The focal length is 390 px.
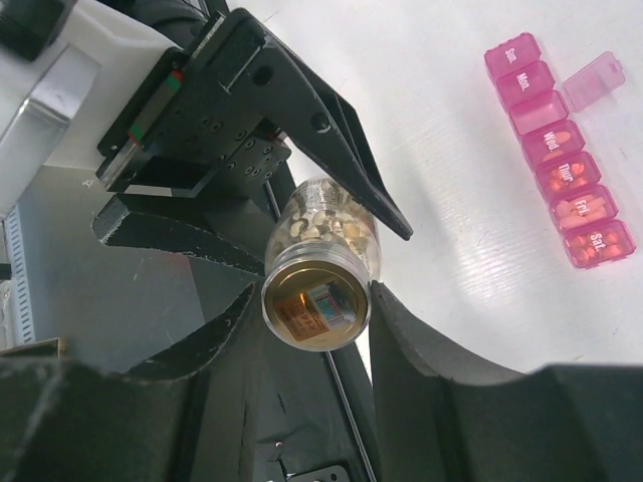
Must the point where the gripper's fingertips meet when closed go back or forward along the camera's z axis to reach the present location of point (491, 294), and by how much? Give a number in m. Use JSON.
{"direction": "forward", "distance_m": 0.180}

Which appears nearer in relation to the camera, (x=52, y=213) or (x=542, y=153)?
(x=542, y=153)

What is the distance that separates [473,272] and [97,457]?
1.122 ft

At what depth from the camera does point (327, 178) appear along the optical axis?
0.202 meters

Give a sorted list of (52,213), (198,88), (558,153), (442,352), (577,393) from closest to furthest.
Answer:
(577,393), (442,352), (198,88), (558,153), (52,213)

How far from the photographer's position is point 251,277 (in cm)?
43.2

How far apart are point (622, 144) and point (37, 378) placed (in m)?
0.384

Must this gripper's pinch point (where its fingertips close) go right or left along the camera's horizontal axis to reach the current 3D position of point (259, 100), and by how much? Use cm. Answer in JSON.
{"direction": "left", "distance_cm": 2.1}

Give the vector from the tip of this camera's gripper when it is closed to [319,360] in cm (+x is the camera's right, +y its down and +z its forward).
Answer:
(-0.1, 9.7, 24.0)

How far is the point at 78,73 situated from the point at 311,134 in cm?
7.9

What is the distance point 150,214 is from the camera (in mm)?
153

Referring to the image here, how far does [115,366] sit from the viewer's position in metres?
0.514

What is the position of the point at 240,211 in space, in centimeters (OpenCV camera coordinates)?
(-4.4, -1.9, 20.9)

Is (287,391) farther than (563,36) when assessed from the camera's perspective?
No

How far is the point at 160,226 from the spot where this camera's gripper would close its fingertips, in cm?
7.0

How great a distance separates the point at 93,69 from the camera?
11.0cm

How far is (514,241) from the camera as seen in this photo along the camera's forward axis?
327 mm

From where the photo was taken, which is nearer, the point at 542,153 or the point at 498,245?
the point at 542,153

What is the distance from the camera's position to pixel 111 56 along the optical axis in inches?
4.72

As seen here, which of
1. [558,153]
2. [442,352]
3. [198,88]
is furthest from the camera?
[558,153]

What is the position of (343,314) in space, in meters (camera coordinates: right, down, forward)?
(0.007, 0.024, 0.139)

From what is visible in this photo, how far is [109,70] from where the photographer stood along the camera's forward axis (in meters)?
0.123

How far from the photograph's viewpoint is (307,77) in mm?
155

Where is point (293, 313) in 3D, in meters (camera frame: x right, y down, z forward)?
(-0.008, 0.019, 0.110)

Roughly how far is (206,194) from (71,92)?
0.092 metres

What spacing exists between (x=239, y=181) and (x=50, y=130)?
10.8 cm

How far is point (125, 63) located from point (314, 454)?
0.368 metres
